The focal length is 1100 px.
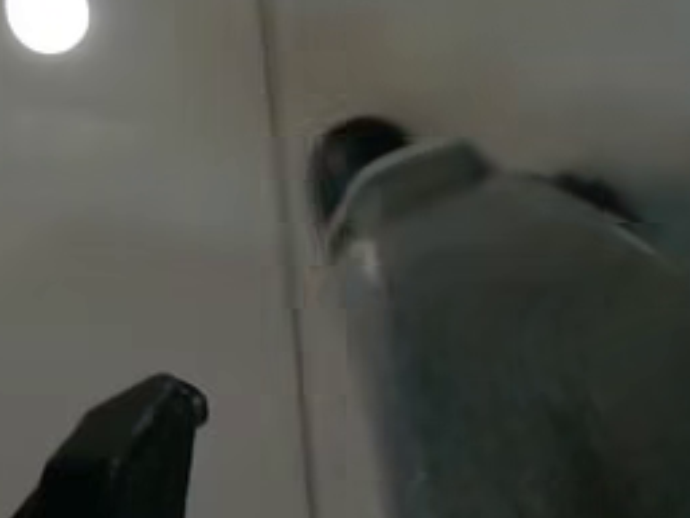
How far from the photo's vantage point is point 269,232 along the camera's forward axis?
0.640 m

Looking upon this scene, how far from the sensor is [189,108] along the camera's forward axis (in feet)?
2.046

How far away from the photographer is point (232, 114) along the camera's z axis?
625mm

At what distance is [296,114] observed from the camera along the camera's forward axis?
606 millimetres

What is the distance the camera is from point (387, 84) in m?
0.585

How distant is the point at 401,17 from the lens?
0.579m

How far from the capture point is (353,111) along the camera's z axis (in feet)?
1.952

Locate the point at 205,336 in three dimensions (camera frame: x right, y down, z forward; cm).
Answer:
(-8.2, 4.6, 64.6)

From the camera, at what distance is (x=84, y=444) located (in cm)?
9.2

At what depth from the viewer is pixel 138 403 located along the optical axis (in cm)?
10.1

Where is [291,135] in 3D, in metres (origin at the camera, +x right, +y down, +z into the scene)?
(-0.030, -0.069, 0.614)

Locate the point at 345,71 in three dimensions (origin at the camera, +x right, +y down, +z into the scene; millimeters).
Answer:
(0, -101, 589)
